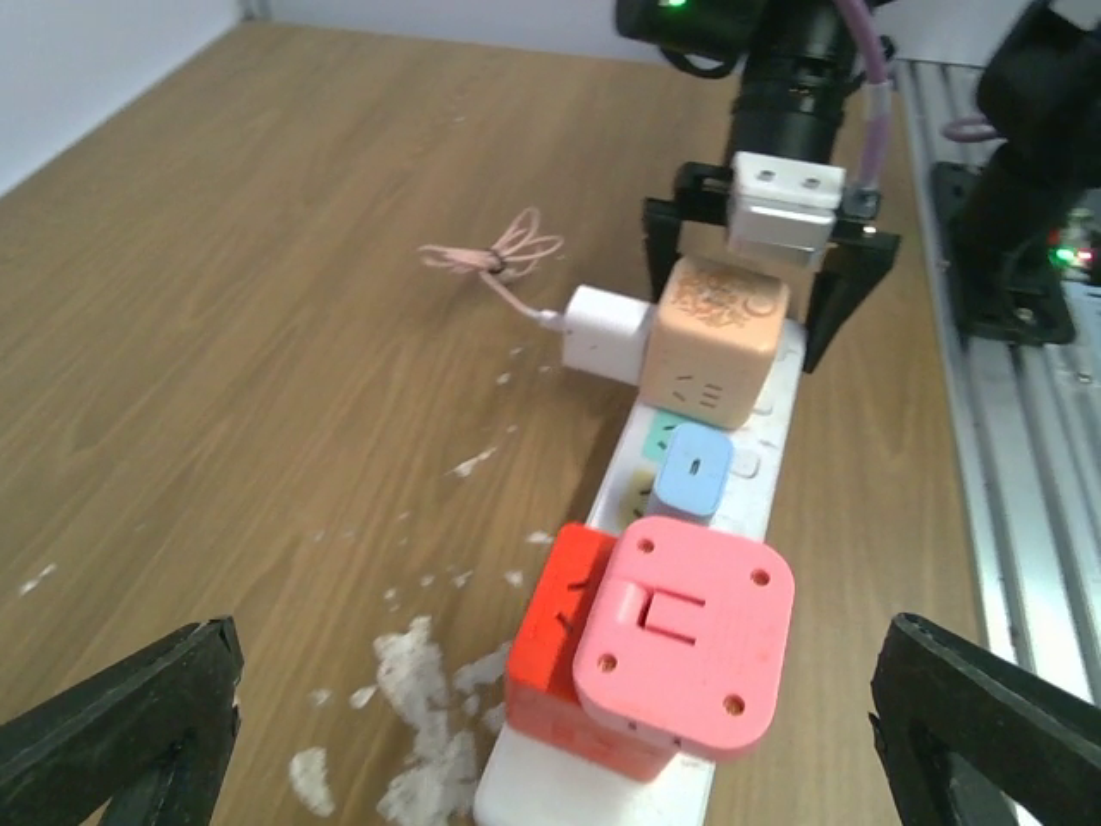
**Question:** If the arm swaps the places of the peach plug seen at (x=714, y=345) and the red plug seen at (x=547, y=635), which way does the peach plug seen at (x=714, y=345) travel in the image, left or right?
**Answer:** Left.

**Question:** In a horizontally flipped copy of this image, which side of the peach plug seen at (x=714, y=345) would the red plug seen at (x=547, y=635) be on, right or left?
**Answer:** Right.

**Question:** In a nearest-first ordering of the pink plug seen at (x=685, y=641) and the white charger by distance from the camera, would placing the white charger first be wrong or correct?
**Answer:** Wrong.

